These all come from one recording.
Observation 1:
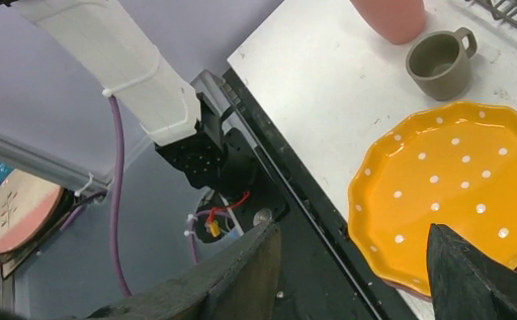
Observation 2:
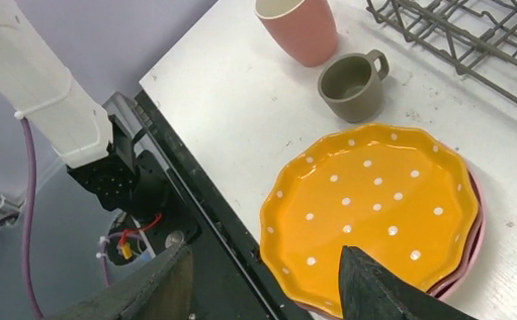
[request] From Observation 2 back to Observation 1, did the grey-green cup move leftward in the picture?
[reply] no
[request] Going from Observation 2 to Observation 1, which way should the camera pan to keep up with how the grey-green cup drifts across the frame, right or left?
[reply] right
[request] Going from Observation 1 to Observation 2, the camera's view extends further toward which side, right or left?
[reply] right
